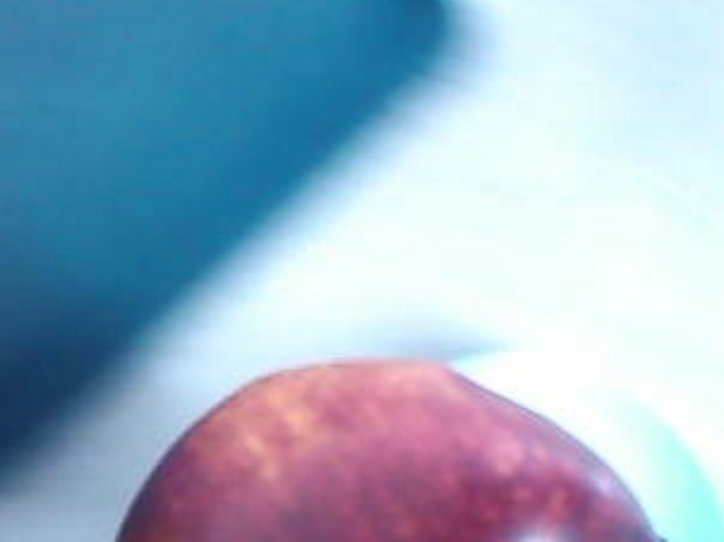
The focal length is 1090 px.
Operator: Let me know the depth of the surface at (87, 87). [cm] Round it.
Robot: 38 cm.
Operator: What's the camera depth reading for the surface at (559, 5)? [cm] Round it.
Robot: 45 cm.
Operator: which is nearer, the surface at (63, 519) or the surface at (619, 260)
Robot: The surface at (63, 519).
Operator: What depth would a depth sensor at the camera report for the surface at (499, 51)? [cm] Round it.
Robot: 43 cm.
